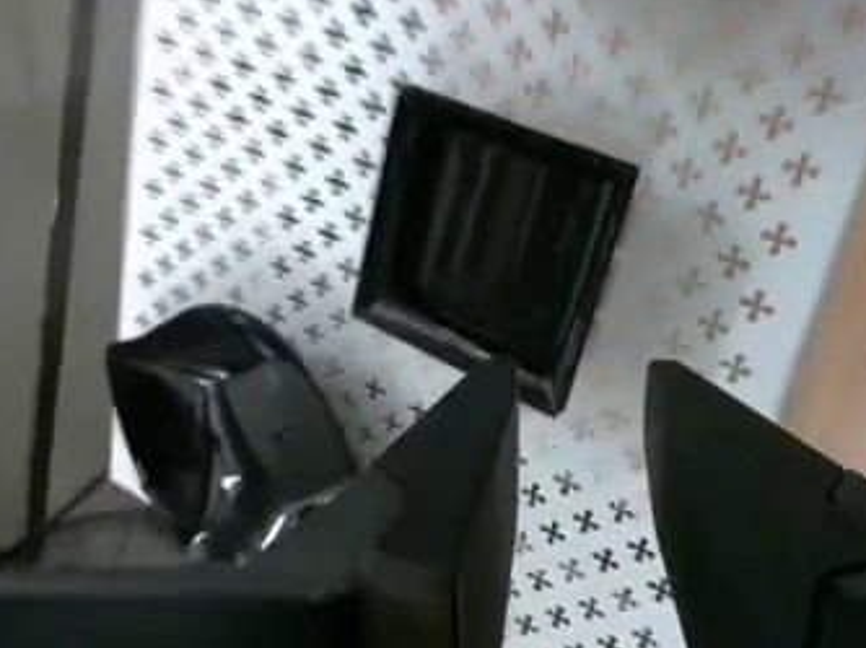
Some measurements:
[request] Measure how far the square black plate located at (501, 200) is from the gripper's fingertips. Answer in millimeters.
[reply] 91 millimeters
